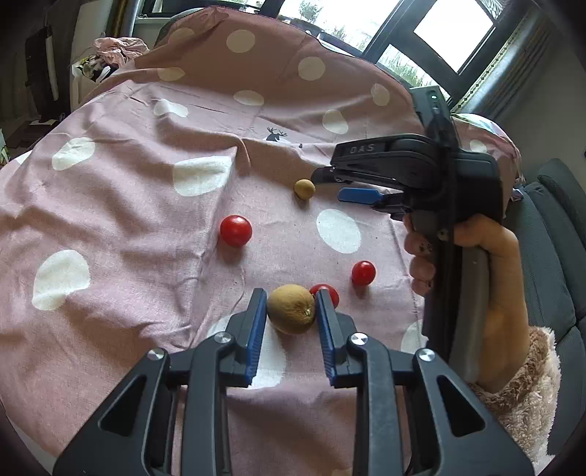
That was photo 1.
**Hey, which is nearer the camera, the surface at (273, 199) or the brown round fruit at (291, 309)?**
the brown round fruit at (291, 309)

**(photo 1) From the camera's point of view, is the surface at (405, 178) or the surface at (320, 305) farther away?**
the surface at (405, 178)

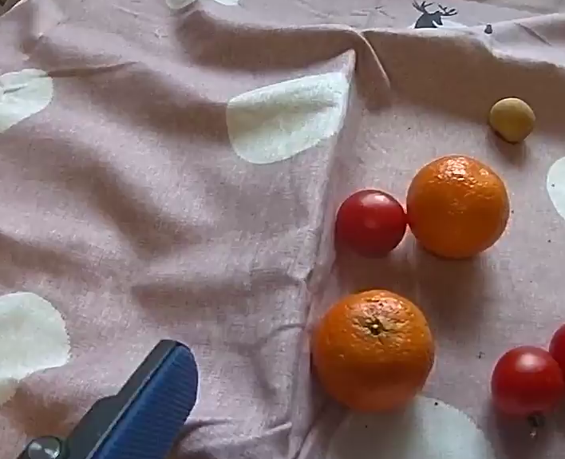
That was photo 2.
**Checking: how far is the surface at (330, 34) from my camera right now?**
roughly 27.0 cm

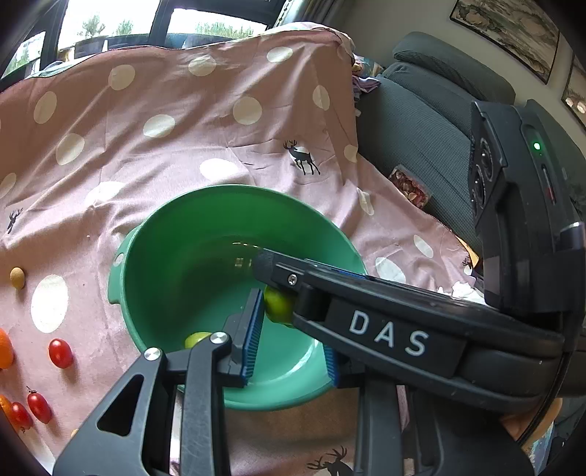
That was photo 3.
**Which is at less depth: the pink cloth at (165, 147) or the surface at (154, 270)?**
the surface at (154, 270)

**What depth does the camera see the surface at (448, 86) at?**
roughly 54.8 cm

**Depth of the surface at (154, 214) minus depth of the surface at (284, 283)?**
roughly 6.3 cm

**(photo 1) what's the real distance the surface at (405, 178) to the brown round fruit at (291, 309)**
roughly 10.7 cm

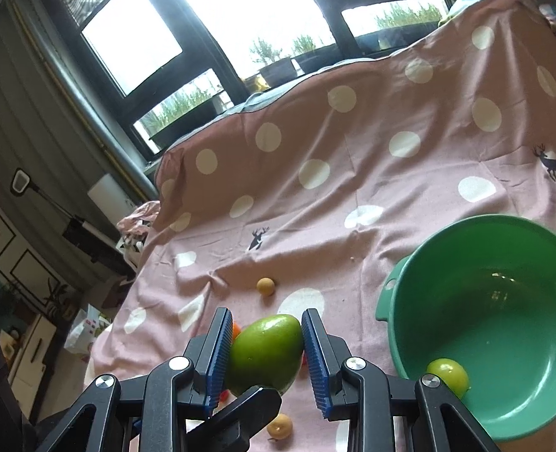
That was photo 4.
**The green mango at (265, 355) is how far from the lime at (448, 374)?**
roughly 16.9 cm

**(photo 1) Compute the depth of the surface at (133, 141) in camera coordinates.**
roughly 20.4 cm

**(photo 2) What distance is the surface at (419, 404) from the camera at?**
roughly 17.3 cm

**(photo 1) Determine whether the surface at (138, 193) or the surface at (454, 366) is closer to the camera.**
the surface at (454, 366)

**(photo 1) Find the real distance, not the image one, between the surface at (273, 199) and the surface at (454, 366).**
roughly 24.8 cm

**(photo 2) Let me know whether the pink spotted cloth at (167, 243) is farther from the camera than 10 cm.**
yes

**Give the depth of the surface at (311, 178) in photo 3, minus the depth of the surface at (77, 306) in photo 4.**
-123.4 cm

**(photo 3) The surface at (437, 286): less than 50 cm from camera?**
yes

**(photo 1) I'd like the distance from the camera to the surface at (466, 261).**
roughly 10.8 cm

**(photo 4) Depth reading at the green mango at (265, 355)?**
roughly 9.5 cm

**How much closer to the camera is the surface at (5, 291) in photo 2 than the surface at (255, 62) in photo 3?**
22.4 cm

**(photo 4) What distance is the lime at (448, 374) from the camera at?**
roughly 14.9 cm

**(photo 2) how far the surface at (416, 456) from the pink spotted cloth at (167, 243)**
roughly 13.6 cm

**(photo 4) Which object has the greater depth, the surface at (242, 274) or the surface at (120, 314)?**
the surface at (120, 314)

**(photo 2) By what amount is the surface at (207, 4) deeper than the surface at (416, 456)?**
roughly 16.2 cm

